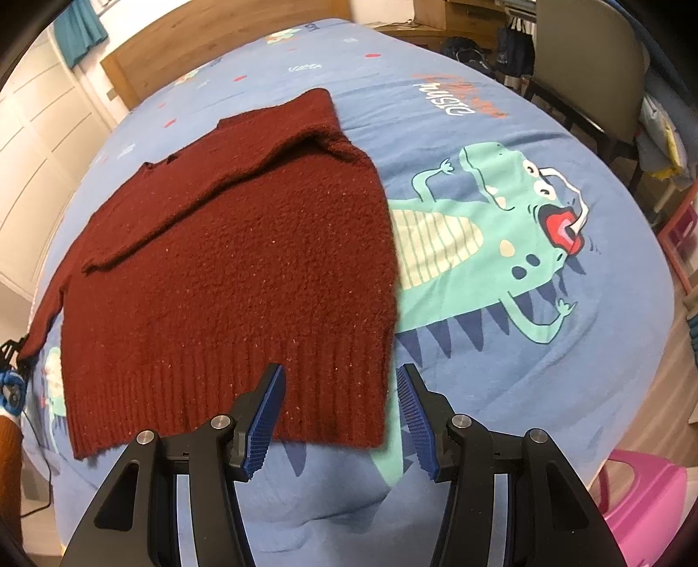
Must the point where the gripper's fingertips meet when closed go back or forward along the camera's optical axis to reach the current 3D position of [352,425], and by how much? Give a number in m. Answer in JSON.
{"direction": "forward", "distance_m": 0.030}

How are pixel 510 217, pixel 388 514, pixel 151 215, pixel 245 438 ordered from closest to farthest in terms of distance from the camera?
pixel 245 438, pixel 388 514, pixel 510 217, pixel 151 215

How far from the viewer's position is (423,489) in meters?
0.151

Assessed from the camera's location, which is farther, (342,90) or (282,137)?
(342,90)

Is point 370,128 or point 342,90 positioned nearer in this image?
point 370,128

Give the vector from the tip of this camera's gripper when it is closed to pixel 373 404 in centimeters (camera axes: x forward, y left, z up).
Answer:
(2.8, -1.7, -2.8)

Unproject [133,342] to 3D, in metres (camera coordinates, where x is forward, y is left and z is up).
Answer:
(0.214, 0.215, -0.044)

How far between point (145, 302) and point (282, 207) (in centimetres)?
17.5

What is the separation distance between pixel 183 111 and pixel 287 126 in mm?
578

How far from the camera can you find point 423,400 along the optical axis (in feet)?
0.292

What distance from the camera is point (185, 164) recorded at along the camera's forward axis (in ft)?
1.040

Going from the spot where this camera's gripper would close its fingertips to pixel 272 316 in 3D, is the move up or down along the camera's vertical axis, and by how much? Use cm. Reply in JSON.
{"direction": "up", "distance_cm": 2.4}

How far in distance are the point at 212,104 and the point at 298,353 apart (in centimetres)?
67.7

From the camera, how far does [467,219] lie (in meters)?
0.214

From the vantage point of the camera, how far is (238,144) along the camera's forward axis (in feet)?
0.990

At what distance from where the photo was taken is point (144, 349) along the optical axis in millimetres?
208

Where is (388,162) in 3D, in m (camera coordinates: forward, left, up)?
(0.256, -0.046, 0.143)

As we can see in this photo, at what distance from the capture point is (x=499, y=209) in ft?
0.704

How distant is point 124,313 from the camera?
0.758 ft

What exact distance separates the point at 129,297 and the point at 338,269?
0.242 metres

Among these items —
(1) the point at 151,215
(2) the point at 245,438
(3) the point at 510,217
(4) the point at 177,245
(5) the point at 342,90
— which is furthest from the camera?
(5) the point at 342,90

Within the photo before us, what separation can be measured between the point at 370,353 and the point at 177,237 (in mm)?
238

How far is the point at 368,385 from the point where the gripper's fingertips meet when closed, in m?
0.040

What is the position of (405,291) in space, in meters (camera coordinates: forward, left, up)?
(0.199, -0.046, 0.006)

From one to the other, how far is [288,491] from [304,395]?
0.271 ft

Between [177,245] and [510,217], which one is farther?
[177,245]

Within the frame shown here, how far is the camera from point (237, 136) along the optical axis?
0.312 metres
